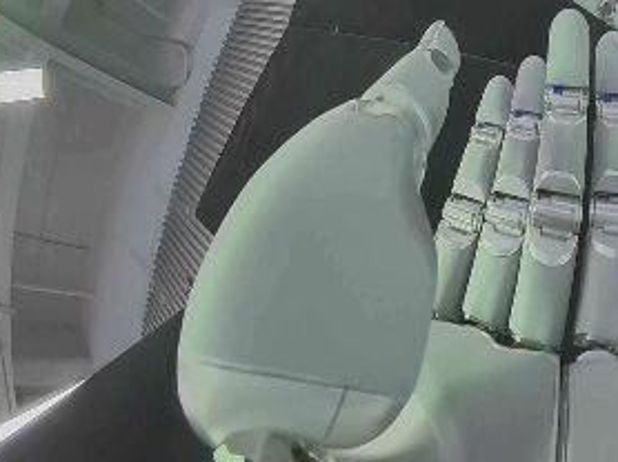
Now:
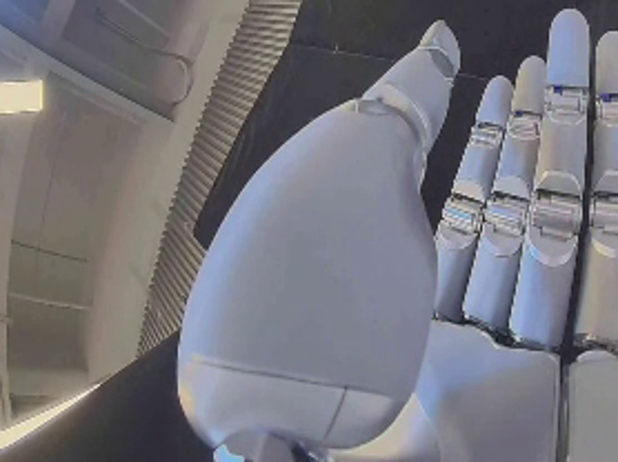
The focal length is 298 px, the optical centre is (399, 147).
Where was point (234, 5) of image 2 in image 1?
out of view
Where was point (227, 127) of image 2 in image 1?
[227, 110]
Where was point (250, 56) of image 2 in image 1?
[248, 39]
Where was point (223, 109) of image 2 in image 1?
[223, 92]
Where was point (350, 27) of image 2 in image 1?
[349, 9]
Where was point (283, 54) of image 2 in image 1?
[283, 36]
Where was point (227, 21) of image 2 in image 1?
[227, 4]
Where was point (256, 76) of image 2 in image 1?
[256, 58]
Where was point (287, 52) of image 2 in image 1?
[287, 34]
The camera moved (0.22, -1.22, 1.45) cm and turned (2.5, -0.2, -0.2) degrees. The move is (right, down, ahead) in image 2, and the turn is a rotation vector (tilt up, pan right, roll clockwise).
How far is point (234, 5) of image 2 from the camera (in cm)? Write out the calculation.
Same point in image 1: out of view, so can't triangulate
Estimated depth ≈ 136.6 cm
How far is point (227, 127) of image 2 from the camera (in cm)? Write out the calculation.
Same point in image 1: (227, 110)
Lens distortion: too large to triangulate
Estimated depth ≈ 116.1 cm
